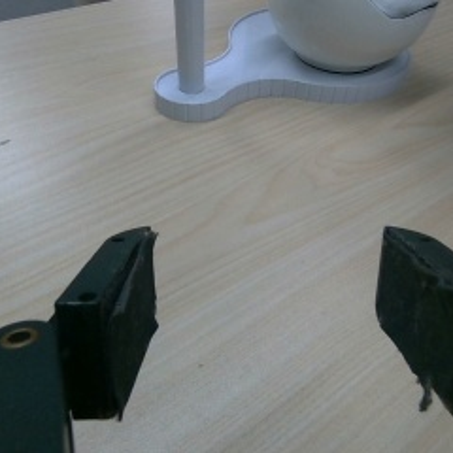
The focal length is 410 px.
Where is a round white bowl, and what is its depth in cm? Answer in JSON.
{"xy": [346, 34], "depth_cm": 29.4}
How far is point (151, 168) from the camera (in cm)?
27.0
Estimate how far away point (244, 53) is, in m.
0.356
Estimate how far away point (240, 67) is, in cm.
34.0
